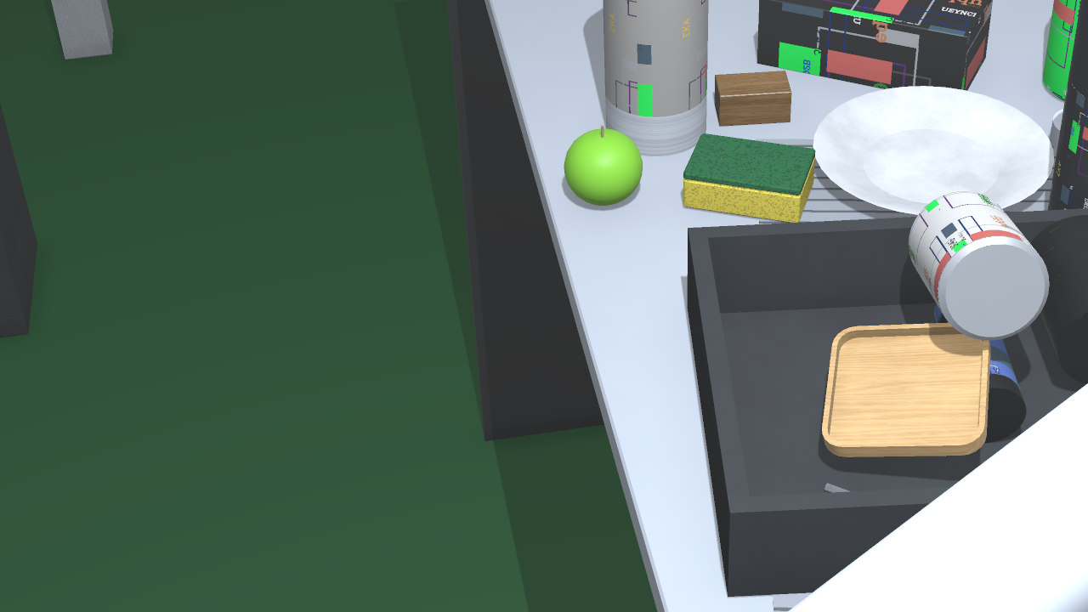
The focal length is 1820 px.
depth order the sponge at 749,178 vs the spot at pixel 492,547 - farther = The spot at pixel 492,547
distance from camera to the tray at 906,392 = 1.25 m
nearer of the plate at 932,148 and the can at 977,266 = The can
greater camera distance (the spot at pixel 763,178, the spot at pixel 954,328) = The spot at pixel 763,178
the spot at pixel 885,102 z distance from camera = 1.59 m
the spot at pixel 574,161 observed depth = 1.49 m
